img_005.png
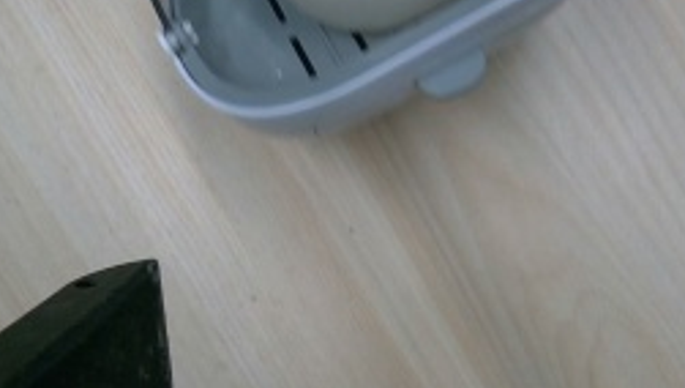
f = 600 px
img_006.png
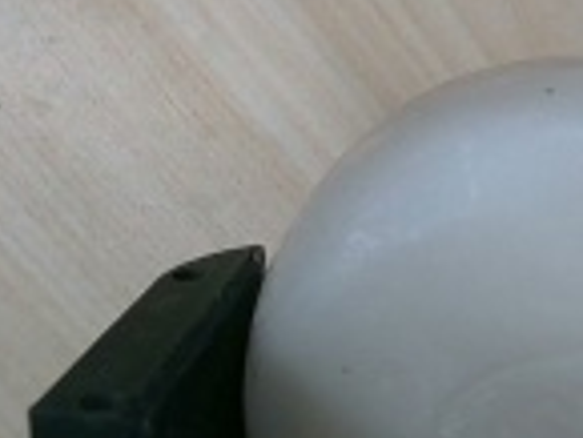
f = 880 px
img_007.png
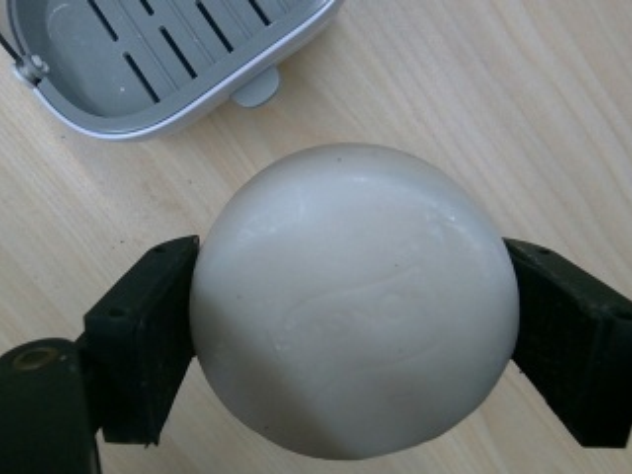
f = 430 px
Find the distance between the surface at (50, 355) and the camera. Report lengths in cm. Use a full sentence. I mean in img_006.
The camera is separated from the surface at (50, 355) by 18.4cm.

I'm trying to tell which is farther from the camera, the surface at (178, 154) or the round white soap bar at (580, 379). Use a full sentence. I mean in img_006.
Between the round white soap bar at (580, 379) and the surface at (178, 154), the one that lies farther from the camera is the surface at (178, 154).

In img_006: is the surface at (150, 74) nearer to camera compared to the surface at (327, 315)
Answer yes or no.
No

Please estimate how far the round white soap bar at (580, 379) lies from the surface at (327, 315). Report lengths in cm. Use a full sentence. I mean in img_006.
As the crow flies, the round white soap bar at (580, 379) to the surface at (327, 315) is 2.1cm.

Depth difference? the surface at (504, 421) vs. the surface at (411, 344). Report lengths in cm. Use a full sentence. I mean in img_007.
The additional distance from the camera to the surface at (504, 421), beyond the surface at (411, 344), is 15.2cm.

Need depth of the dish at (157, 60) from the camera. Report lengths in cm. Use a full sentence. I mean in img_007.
The estimated depth of the dish at (157, 60) from the camera is 16.9cm.

